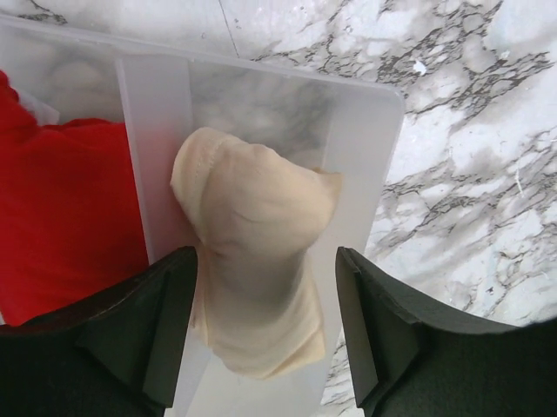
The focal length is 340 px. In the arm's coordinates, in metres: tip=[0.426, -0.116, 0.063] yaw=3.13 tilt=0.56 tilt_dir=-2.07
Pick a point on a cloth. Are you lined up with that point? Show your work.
Cloth: pixel (258, 208)
Where the gripper would land: (265, 255)
Gap right in the picture ≈ -0.004 m
Gap up in the picture ≈ 0.025 m
Picture right, in the arm's axes = (cos(yaw), sin(yaw)) = (cos(3.13), sin(3.13)) = (-1.000, 0.012)
Picture up, in the arm's axes = (-sin(yaw), cos(yaw)) = (-0.012, -1.000)
Move = gap right × picture right + gap up × picture up = -0.004 × (-1.000, 0.012) + 0.025 × (-0.012, -1.000) = (0.004, -0.025) m
Target = tip + move = (0.426, -0.116) + (0.004, -0.025) = (0.430, -0.141) m
Distance to move = √(0.004² + (-0.025)²) = 0.025 m
Lined up (within 0.02 m)? 0.025 ≥ 0.02, so no
